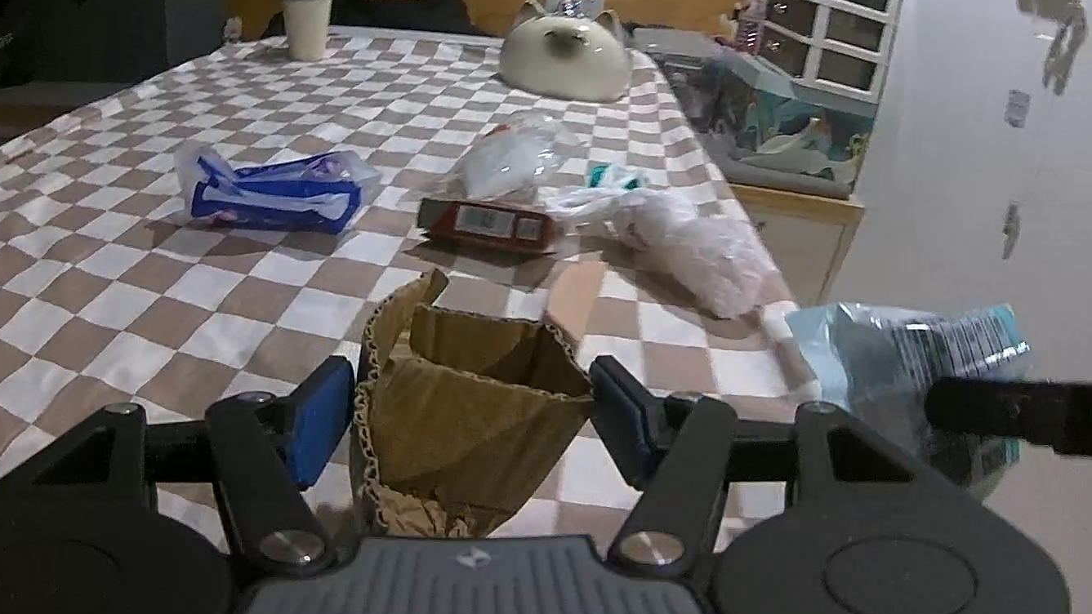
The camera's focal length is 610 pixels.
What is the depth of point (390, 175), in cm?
51.1
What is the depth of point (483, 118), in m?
0.678
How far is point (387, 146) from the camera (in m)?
0.579
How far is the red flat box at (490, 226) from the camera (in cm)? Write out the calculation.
Physical size ≈ 9.2 cm
Edge pixels: (416, 215), (556, 236)
Apparent size = sqrt((556 - 416)^2 + (236 - 215)^2) = 142 px
Distance from the camera = focal length * physical size / apparent size = 610 * 9.2 / 142 = 39.5 cm
